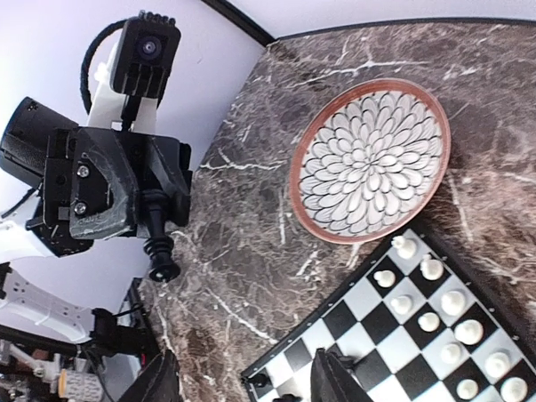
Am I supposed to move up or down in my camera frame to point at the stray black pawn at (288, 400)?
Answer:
Down
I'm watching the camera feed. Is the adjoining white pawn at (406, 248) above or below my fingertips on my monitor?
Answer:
Above
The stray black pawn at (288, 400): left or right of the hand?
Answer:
Right
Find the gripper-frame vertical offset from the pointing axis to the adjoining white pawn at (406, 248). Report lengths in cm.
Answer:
4.8 cm down
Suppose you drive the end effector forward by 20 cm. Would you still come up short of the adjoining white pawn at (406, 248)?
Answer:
No
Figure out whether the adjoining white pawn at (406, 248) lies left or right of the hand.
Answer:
Right
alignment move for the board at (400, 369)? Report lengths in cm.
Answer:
13.5 cm right, then 12.7 cm down
